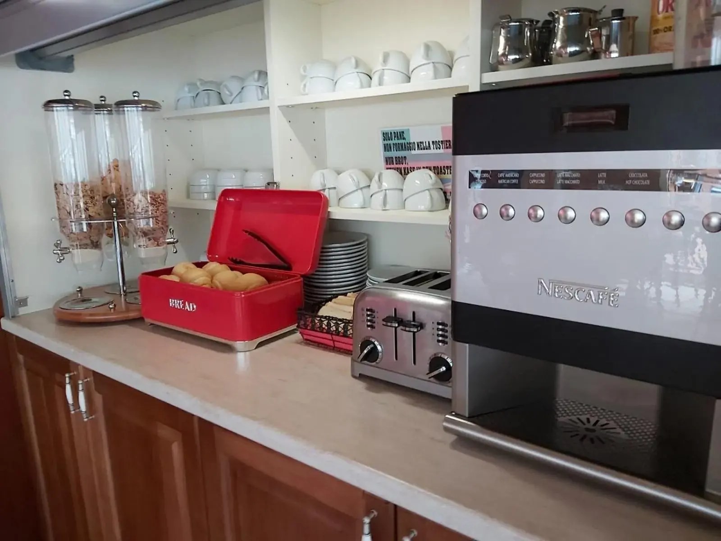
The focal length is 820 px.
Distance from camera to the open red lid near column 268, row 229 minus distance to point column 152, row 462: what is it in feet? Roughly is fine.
1

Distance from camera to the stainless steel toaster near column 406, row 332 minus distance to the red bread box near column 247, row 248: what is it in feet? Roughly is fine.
-2

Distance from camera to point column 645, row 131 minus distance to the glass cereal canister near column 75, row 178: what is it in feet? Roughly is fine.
-3

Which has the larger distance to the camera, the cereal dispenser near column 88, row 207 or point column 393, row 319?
cereal dispenser near column 88, row 207

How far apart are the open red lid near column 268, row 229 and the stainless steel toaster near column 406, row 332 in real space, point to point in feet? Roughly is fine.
2

